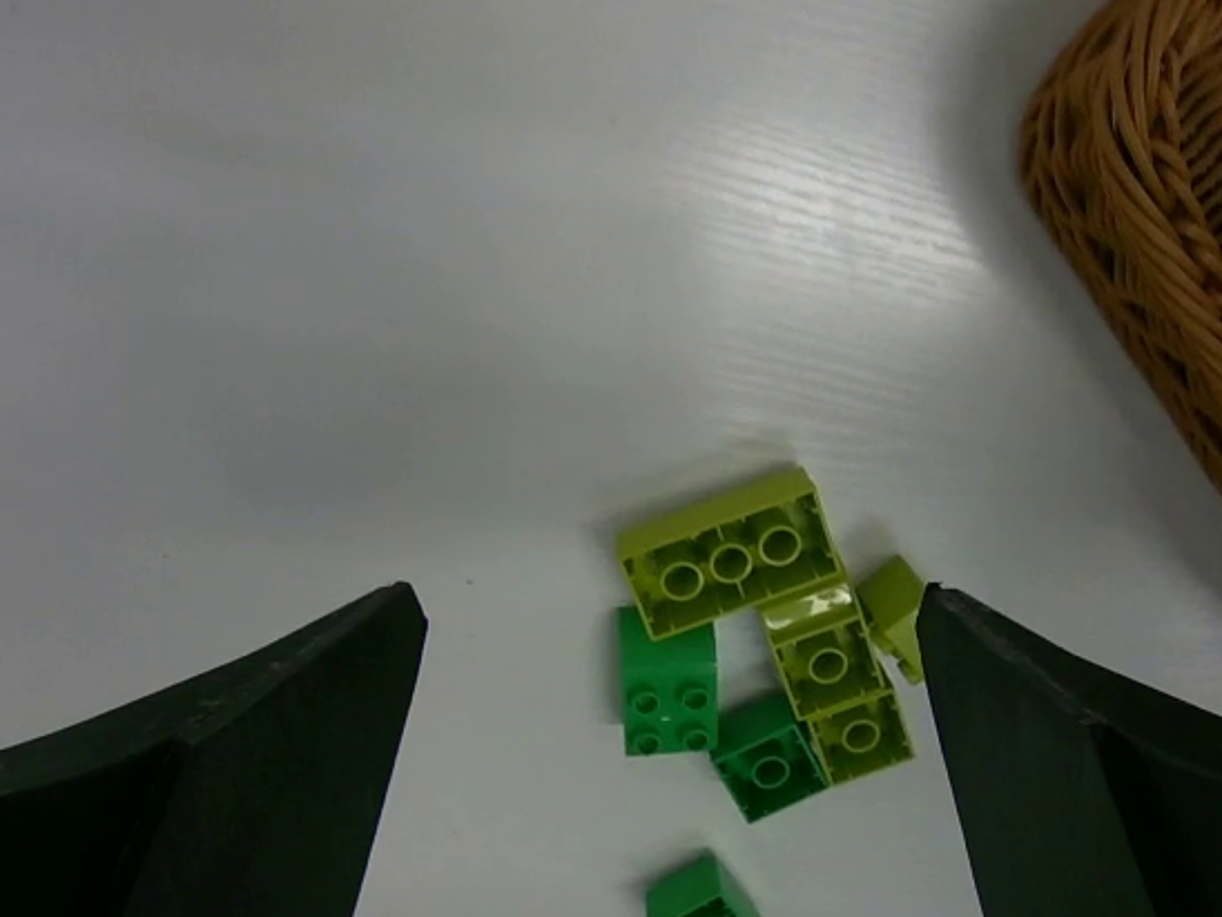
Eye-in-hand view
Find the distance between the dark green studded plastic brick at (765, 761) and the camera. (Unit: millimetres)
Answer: approx. 298 millimetres
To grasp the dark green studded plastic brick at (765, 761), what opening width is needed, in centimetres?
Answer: approx. 3.2 centimetres
